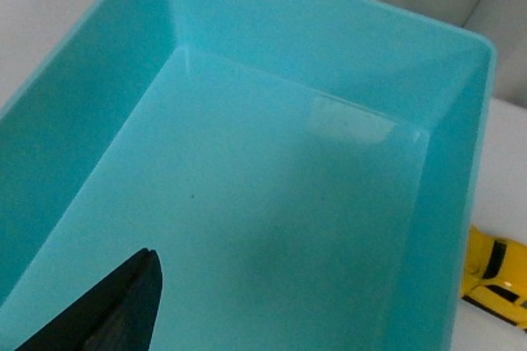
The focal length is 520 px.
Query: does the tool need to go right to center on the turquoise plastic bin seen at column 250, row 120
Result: No.
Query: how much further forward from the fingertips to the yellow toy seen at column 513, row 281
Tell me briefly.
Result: 155 mm more.
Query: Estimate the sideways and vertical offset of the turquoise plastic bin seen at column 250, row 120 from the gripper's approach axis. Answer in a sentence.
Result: Move the gripper 58 mm to the left and 116 mm down.
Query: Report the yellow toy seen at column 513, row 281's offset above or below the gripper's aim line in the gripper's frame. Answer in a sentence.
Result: You need 164 mm down.
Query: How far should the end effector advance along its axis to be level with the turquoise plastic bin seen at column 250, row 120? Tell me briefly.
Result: 281 mm.
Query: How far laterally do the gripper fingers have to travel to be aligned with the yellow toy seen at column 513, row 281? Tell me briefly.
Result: 115 mm to the right.
